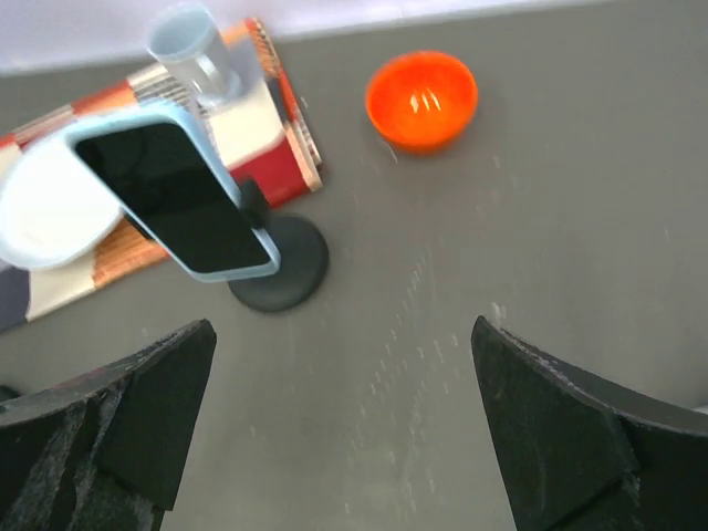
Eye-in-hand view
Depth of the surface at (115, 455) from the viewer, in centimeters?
About 8.6 centimeters
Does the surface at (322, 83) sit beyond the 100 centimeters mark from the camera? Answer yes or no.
No
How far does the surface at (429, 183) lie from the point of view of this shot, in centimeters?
About 47.1 centimeters
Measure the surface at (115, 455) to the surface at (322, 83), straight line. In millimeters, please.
About 544 millimeters
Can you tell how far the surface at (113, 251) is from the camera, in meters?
About 0.511 meters
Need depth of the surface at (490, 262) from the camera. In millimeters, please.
About 424 millimeters
